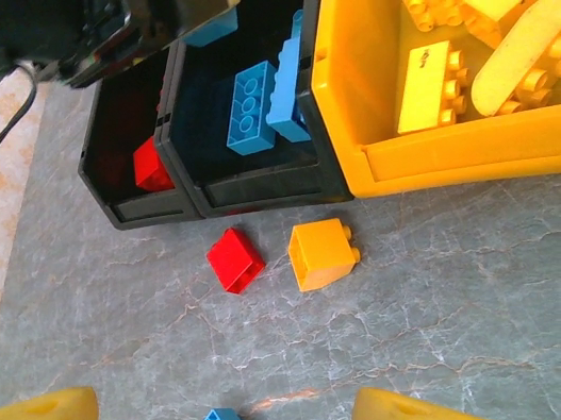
(1) If the robot pushed the red lego at (236, 258) sideways toward the orange lego at (323, 253), would it push to the right or left, as seen by the camera?
Solution: right
(2) Suppose a bug flipped the camera feed horizontally. Would the red lego at (236, 258) then show up to the left or right of the orange lego at (323, 253)?
Solution: right
